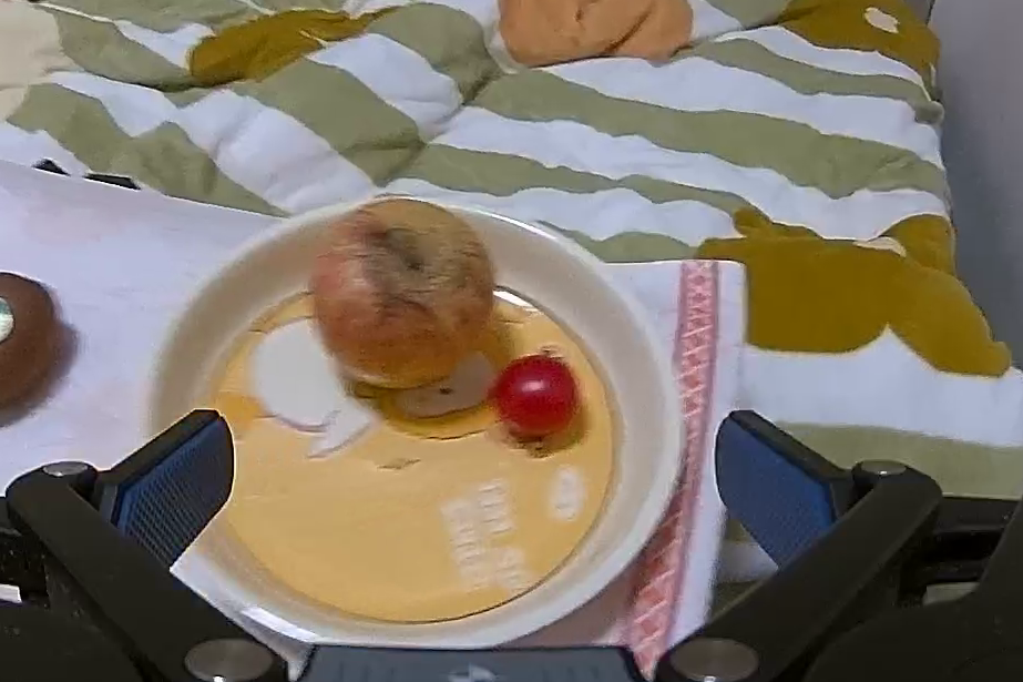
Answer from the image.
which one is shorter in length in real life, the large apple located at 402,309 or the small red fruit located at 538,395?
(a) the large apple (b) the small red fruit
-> b
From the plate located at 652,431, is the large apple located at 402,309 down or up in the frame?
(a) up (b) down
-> a
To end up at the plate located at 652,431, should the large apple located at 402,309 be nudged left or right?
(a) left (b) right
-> b
